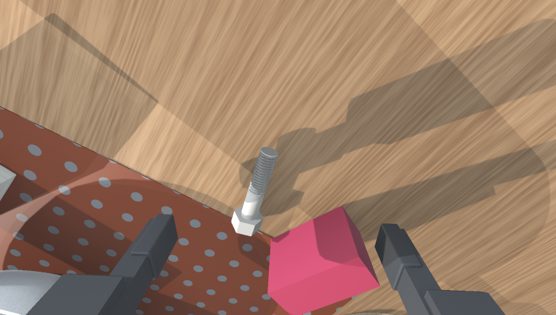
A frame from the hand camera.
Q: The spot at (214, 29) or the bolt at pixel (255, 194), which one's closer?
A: the spot at (214, 29)
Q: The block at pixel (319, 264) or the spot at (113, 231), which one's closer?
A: the block at pixel (319, 264)
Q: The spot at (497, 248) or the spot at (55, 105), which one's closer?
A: the spot at (55, 105)
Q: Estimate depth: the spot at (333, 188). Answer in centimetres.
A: 11.7 cm
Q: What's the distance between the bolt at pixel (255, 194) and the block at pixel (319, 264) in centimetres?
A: 3.9 cm
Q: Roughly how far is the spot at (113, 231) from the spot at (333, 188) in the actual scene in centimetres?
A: 11.8 cm
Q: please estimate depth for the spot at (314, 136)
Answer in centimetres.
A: 10.5 cm
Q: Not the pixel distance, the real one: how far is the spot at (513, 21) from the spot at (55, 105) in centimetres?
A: 17.5 cm
